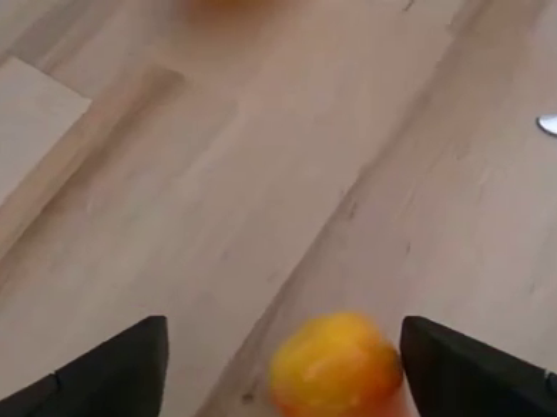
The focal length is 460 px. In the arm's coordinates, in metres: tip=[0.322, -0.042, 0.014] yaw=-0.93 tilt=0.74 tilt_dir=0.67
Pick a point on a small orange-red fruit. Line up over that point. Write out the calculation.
Small orange-red fruit: at (341, 377)
Spot straight below the gripper: (288, 341)
Gap right in the image ~ 0.011 m
Gap up in the image ~ -0.009 m
Image right, in the arm's axes = (cos(yaw), sin(yaw)) = (cos(-0.93), sin(-0.93)) = (0.598, -0.802)
Image up, in the arm's axes = (-sin(yaw), cos(yaw)) = (0.802, 0.598)
Move = gap right * image right + gap up * image up = 0.011 * (0.598, -0.802) + (-0.009) * (0.802, 0.598) = (-0.001, -0.014) m
Goal = tip + move = (0.322, -0.042) + (-0.001, -0.014) = (0.321, -0.056) m
Distance to move = sqrt((-0.001)**2 + (-0.014)**2) = 0.014 m
Lined up before moving (within 0.02 m)? 0.014 < 0.02, so yes
